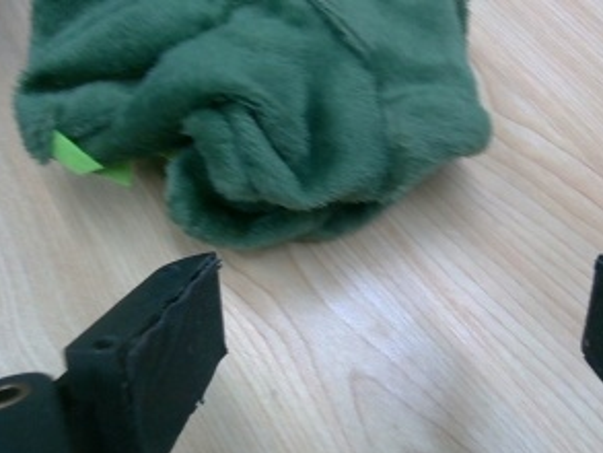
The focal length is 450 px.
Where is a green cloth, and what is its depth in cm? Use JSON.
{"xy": [305, 99], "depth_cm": 12.8}
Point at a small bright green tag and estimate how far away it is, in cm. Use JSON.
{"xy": [68, 155], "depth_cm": 13.5}
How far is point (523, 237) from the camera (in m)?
0.170
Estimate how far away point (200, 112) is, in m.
0.115
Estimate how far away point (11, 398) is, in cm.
6.0
